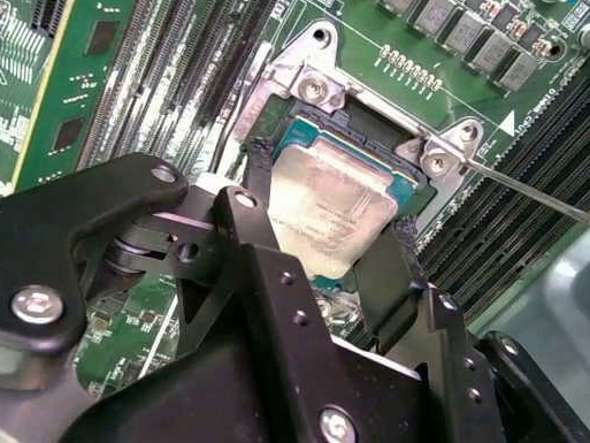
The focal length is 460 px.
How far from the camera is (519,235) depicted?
0.542 ft

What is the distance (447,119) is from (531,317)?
85 mm

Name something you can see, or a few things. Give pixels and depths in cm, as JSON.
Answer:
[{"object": "cpu", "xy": [329, 209], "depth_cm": 14.8}, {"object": "thin metal locking lever", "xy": [565, 209], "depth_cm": 10.9}]

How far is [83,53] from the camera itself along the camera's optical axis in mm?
113

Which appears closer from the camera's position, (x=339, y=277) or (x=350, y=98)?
(x=350, y=98)

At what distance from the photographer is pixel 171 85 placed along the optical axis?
138 millimetres

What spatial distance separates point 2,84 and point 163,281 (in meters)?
0.09

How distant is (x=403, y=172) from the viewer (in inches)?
5.87

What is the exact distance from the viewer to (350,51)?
136 mm

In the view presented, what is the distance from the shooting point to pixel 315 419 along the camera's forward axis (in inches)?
2.36

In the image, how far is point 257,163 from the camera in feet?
0.44

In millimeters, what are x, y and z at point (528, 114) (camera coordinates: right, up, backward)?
(74, 34, -146)

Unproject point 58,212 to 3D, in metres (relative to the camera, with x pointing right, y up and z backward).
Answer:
(-0.041, 0.002, -0.078)

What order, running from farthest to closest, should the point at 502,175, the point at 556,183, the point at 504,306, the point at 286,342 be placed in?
the point at 504,306 → the point at 556,183 → the point at 502,175 → the point at 286,342

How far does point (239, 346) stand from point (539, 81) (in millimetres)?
125

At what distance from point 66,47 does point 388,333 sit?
0.11 metres

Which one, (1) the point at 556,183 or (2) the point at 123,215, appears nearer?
(2) the point at 123,215

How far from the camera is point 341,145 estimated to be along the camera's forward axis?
14.1 centimetres
